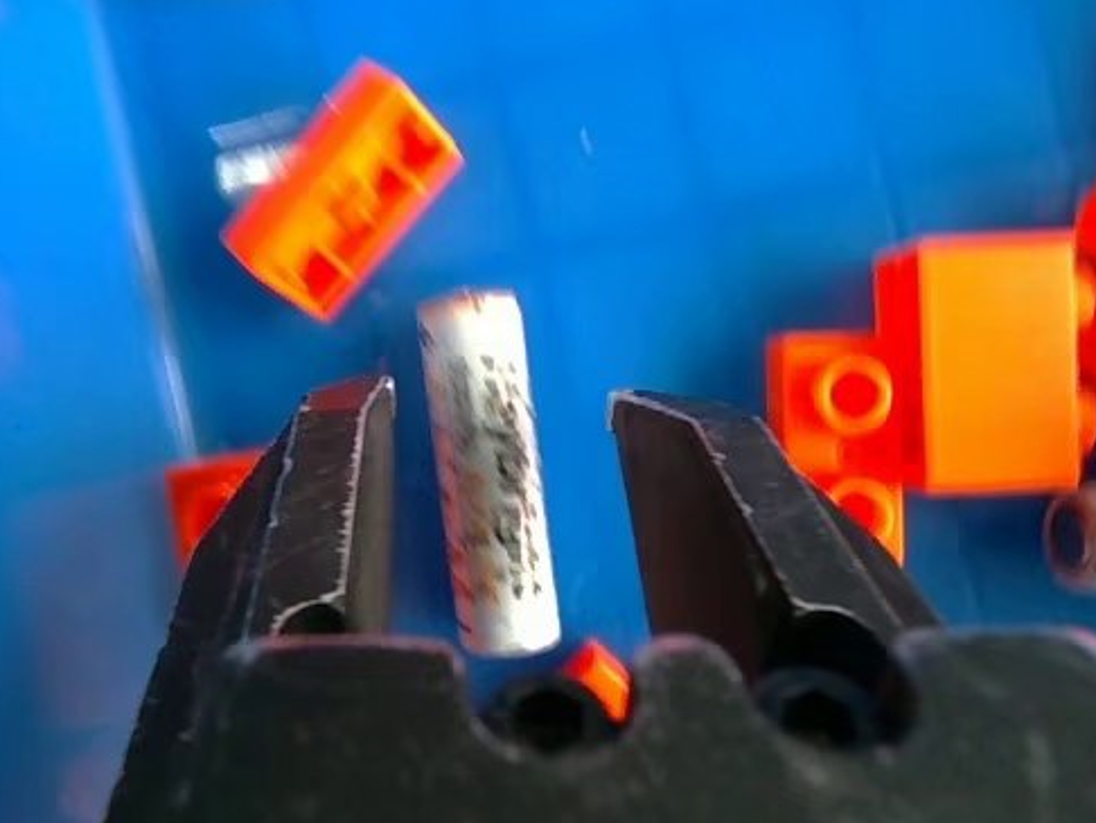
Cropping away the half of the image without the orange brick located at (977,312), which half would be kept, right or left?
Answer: right
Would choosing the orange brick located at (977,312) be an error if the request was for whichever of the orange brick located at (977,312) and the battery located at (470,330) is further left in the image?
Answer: yes
